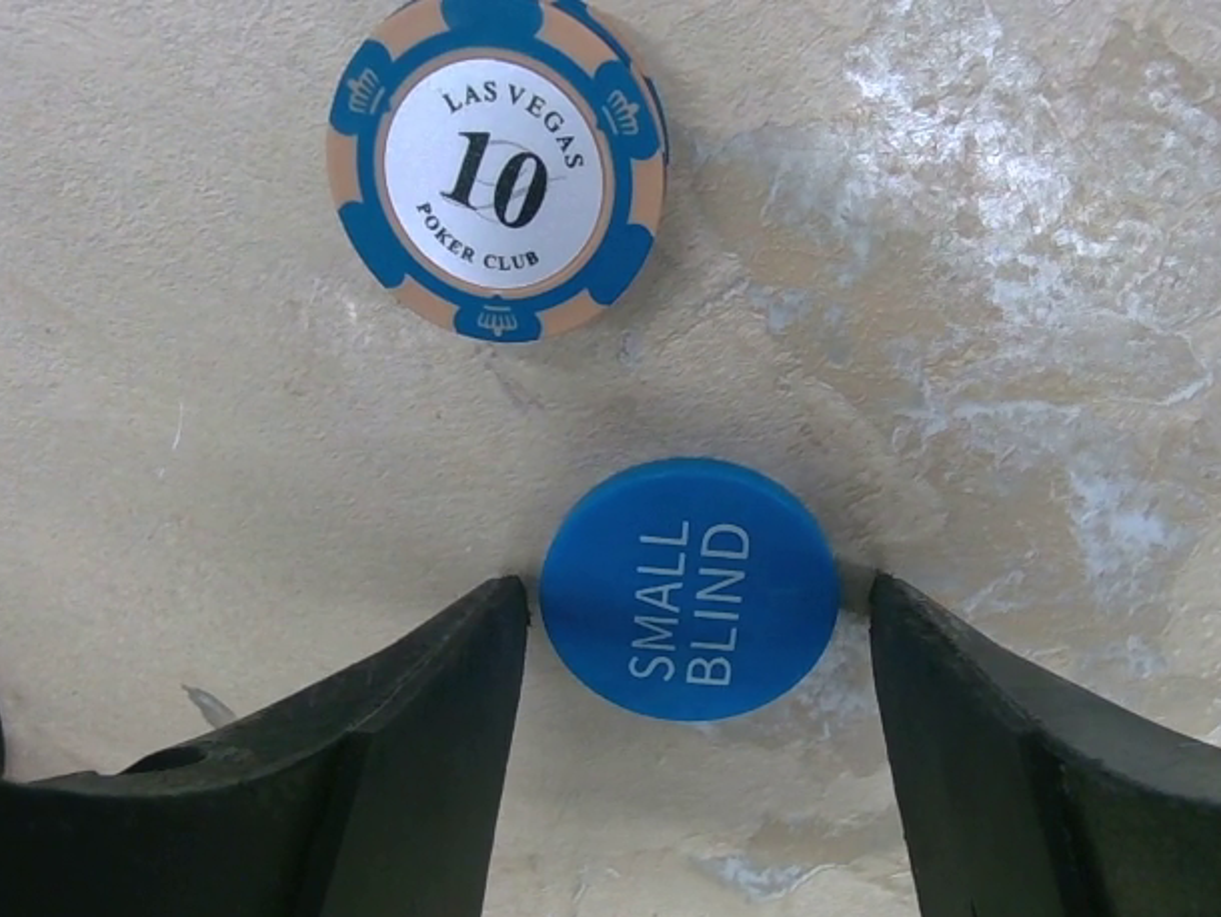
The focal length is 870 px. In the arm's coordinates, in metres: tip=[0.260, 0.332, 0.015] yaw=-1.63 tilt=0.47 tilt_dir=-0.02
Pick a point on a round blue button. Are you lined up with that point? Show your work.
Round blue button: at (691, 589)
Going straight down, the gripper lands at: (693, 643)
Offset right in the image ≈ -0.001 m
Offset up in the image ≈ 0.011 m
Image right, in the arm's axes = (cos(yaw), sin(yaw)) = (cos(-1.63), sin(-1.63)) = (-0.059, -0.998)
Image up, in the arm's axes = (-sin(yaw), cos(yaw)) = (0.998, -0.059)
Move = offset right × image right + offset up × image up = -0.001 × (-0.059, -0.998) + 0.011 × (0.998, -0.059) = (0.011, 0.000) m
Target = tip + move = (0.260, 0.332) + (0.011, 0.000) = (0.271, 0.332) m
Distance to move = √(0.011² + 0.000²) = 0.011 m
Lined up (within 0.02 m)? 0.011 < 0.02, so yes
